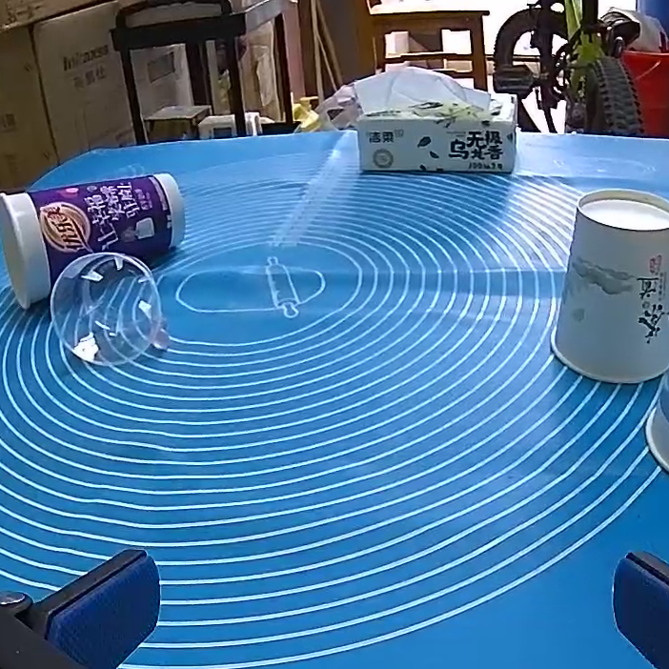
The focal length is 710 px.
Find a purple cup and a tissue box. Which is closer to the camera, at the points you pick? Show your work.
Purple cup: at (47, 230), depth ≈ 41.6 cm
Tissue box: at (407, 139), depth ≈ 58.6 cm
Comparison: 41.6 < 58.6
Closer: purple cup
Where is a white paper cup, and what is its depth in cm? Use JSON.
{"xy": [618, 307], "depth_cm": 32.6}
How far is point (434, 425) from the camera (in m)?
0.327
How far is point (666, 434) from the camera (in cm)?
29.1
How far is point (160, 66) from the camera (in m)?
1.125
